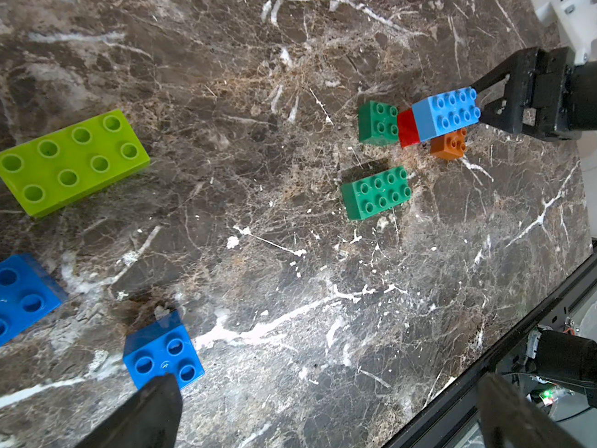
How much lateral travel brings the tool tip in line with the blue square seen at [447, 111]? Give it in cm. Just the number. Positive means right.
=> +10.7
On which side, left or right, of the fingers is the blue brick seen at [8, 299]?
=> left
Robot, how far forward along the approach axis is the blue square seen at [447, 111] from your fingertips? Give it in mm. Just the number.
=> 218
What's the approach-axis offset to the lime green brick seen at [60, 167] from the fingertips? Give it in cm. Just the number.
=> 9.5
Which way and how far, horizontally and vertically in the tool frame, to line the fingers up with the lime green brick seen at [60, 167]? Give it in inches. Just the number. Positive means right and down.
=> (-5.5, -1.5)
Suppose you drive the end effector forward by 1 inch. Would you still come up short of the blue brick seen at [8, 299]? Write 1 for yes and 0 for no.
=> 1
